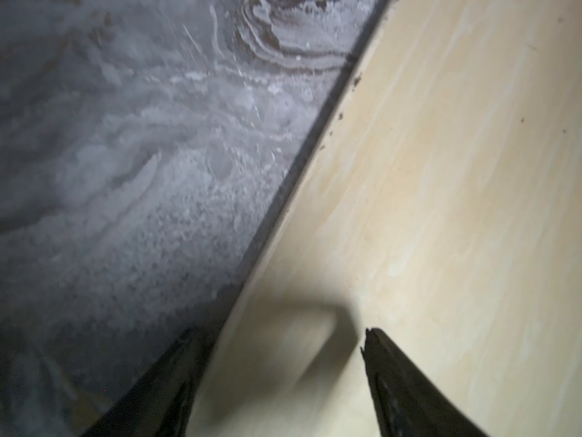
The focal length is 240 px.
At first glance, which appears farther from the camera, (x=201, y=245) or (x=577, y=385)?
(x=577, y=385)

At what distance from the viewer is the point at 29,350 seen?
0.084m

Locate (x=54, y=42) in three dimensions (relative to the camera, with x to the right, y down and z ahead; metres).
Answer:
(-0.085, -0.059, 0.083)

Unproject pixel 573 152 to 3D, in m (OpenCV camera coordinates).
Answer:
(0.149, -0.033, 0.130)

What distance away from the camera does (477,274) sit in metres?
0.118

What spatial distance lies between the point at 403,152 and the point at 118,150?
116 millimetres

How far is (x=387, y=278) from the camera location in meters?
0.108

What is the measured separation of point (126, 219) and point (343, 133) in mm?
91

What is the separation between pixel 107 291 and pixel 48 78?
0.243ft

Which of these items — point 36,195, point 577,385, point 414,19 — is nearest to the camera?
point 36,195

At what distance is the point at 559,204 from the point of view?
129mm

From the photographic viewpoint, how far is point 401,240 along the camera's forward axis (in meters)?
0.110

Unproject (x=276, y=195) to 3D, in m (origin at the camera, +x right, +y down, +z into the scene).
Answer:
(-0.006, -0.009, 0.101)

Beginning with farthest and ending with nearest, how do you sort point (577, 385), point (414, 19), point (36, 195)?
point (577, 385) → point (414, 19) → point (36, 195)

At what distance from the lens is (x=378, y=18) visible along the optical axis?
109 mm

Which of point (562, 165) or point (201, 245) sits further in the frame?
point (562, 165)

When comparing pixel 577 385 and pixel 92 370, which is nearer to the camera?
pixel 92 370

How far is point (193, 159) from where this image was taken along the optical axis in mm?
94

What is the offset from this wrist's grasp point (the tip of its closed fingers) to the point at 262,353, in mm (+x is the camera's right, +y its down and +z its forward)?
(-10, 4, 1)

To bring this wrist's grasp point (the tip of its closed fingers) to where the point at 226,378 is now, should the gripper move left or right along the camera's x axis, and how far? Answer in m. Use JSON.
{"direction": "left", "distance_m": 0.023}

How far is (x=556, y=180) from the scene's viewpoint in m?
0.128

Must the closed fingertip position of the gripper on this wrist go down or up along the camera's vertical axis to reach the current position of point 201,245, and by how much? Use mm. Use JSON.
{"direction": "up", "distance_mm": 37}

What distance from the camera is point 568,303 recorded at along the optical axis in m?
0.130

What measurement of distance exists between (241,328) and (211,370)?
1.8cm

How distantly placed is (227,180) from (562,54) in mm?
186

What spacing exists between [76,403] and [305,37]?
0.517 feet

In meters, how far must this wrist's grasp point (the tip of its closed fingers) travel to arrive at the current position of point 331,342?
0.019
